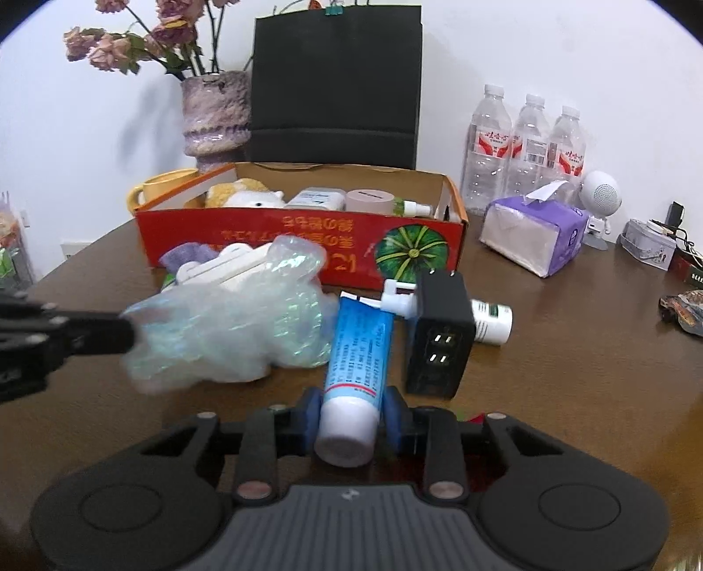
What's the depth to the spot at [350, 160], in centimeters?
42.7 cm
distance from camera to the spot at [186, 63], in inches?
14.5 in
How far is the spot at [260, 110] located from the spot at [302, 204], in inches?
8.3 in
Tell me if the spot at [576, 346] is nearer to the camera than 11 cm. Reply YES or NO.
NO
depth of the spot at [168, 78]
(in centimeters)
48.5 cm
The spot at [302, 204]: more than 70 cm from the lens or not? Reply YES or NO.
NO
